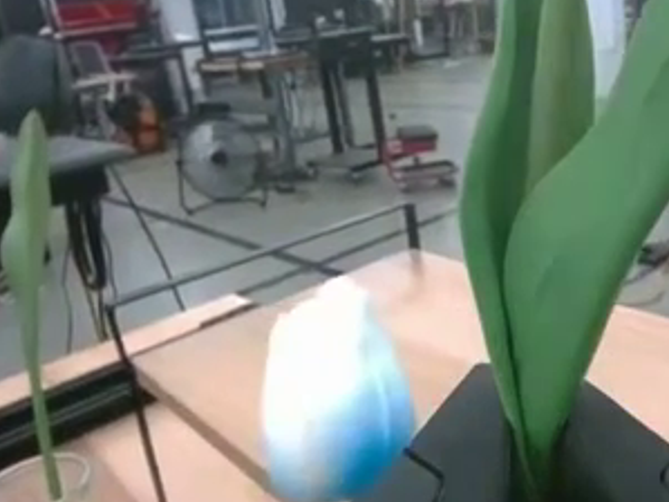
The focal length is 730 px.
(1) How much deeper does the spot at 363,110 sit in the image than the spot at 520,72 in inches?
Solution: Depth difference is 198.8 inches.
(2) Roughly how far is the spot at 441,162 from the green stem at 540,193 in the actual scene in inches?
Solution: Around 181.3 inches.
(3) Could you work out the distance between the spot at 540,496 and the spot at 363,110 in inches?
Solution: 203.2 inches or so.
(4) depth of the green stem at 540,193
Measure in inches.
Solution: Roughly 3.4 inches from the viewpoint.
